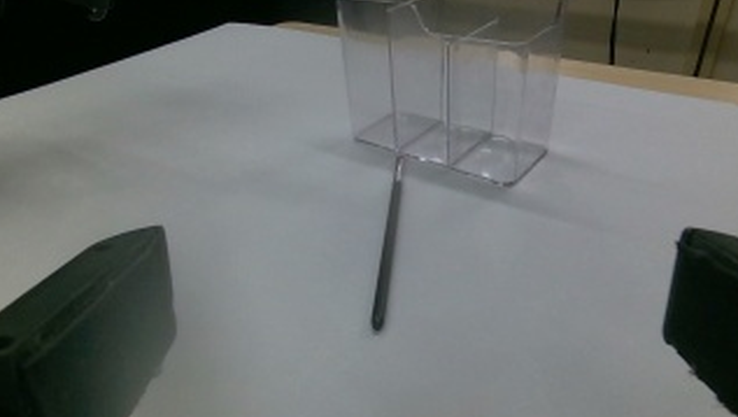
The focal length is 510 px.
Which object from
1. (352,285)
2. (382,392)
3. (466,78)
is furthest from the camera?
(466,78)

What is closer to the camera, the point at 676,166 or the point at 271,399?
the point at 271,399

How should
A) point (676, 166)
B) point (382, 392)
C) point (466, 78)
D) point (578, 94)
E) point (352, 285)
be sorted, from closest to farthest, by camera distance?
1. point (382, 392)
2. point (352, 285)
3. point (466, 78)
4. point (676, 166)
5. point (578, 94)

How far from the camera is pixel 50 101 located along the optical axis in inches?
19.23

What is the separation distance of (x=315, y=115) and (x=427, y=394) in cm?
27.1

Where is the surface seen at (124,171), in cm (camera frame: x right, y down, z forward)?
(-17.3, -2.6, 35.9)

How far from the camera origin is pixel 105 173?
35.7 cm

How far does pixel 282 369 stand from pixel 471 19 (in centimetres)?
23.9

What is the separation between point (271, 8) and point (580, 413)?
3.772 feet

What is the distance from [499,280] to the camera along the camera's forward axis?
237 millimetres

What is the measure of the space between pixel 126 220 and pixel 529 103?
9.68 inches

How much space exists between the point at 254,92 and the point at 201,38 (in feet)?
0.750

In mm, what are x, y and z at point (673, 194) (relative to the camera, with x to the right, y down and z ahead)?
(170, -8, 280)

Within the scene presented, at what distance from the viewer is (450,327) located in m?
0.216

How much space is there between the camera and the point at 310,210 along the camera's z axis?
29.8cm

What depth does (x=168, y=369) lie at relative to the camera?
211 millimetres

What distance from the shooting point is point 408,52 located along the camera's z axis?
29.5 centimetres

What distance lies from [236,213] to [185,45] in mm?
398

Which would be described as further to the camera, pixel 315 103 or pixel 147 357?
pixel 315 103

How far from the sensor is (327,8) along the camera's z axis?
1.300 metres

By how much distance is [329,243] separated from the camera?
0.271m

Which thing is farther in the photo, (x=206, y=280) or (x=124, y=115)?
(x=124, y=115)

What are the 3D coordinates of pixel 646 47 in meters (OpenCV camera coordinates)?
(0.750, -0.435, 1.357)
